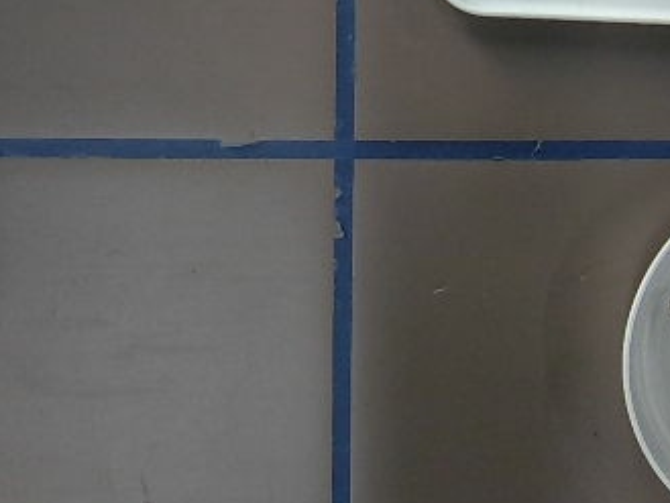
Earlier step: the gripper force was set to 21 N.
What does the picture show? A dark grey-brown surface is divided by crossing strips of blue tape, with parts of two pale dishes or containers at the right and upper right edges.
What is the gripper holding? No gripper is visible in the photo, and nothing is seen being held.
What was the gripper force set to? The gripper force was set to 21 N.
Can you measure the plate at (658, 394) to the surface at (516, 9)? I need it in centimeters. approx. 21.3cm
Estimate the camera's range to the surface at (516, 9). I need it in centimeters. approx. 47.3cm
